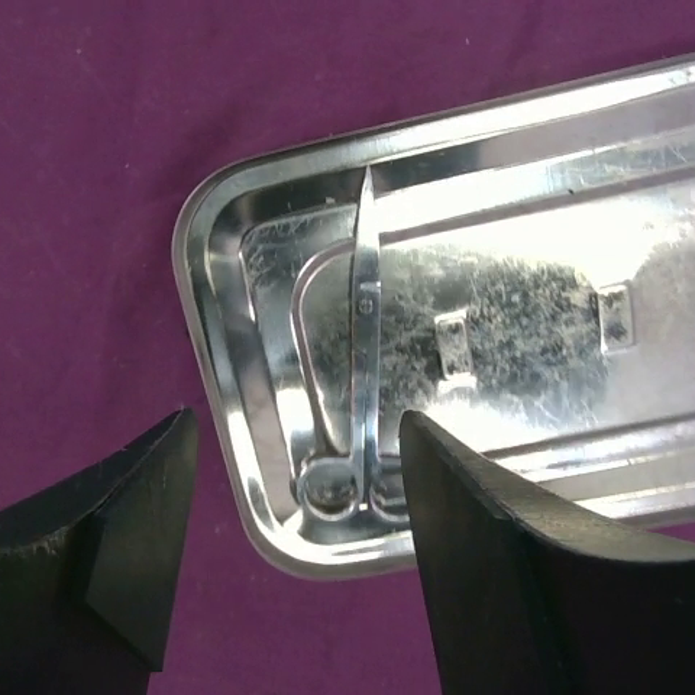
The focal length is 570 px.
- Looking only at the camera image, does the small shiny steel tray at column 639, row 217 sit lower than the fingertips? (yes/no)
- No.
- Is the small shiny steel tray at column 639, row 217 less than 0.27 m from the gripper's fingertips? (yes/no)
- Yes.
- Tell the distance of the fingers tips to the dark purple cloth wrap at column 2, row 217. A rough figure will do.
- 0.14 m.
